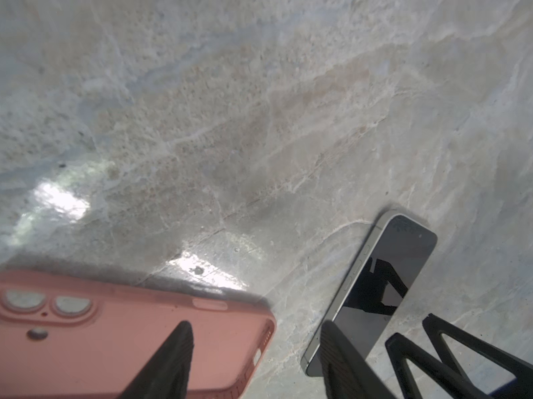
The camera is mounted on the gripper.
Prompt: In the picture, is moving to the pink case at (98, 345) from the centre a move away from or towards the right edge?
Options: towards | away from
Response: away from

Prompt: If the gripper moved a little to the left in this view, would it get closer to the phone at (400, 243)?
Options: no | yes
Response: no

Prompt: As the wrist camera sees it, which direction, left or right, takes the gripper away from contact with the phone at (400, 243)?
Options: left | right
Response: left

